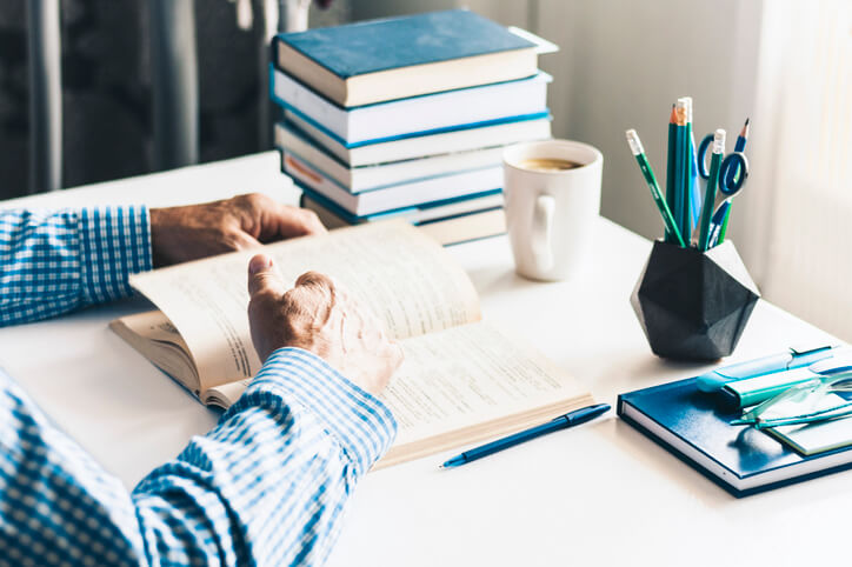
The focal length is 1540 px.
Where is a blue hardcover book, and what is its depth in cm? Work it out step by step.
Position in the image: (404, 57)
Endpoints: (274, 61), (533, 49)
Size in the image = √((533 - 274)² + (61 - 49)²) = 259 px
Real size ≈ 18.9 cm
Depth = focal length × real size / size in the image = 1540 × 18.9 / 259 = 112.4 cm
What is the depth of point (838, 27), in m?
1.226
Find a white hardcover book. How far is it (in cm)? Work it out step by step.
Position in the image: (413, 109)
Endpoints: (279, 102), (545, 102)
Size in the image = 545 - 279 = 266 px
Real size ≈ 19.4 cm
Depth = focal length × real size / size in the image = 1540 × 19.4 / 266 = 112.3 cm
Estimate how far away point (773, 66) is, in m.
1.289
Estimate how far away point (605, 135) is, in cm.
152.9
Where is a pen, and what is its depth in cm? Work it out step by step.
Position in the image: (528, 434)
Endpoints: (441, 466), (608, 405)
Size in the image = √((608 - 441)² + (466 - 405)²) = 178 px
Real size ≈ 10.3 cm
Depth = focal length × real size / size in the image = 1540 × 10.3 / 178 = 89.1 cm
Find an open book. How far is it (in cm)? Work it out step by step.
Position in the image: (414, 313)
Endpoints: (132, 281), (584, 387)
Size in the image = √((584 - 132)² + (387 - 281)²) = 464 px
Real size ≈ 29.1 cm
Depth = focal length × real size / size in the image = 1540 × 29.1 / 464 = 96.6 cm
